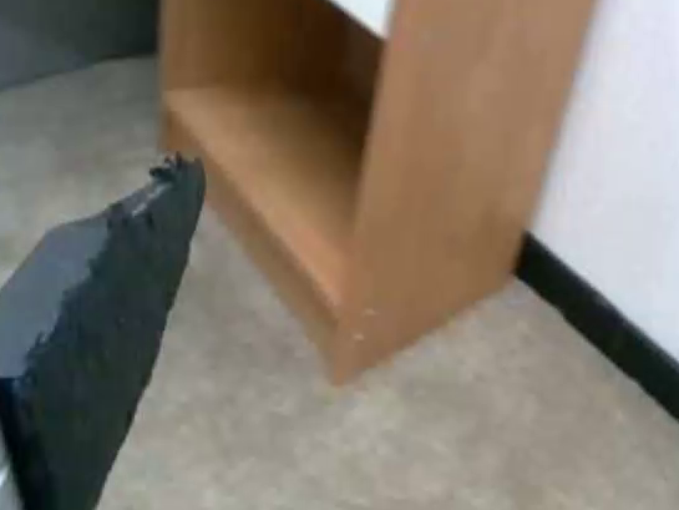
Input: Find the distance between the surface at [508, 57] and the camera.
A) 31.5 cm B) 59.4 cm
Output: B
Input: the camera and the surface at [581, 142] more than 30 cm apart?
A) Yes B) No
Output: A
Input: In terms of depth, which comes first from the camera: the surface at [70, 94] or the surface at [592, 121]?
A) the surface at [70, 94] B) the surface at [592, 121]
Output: B
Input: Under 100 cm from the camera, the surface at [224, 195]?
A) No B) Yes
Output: B
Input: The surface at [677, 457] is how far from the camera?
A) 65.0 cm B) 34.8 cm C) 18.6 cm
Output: A
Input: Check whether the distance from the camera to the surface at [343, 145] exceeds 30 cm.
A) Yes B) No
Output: A
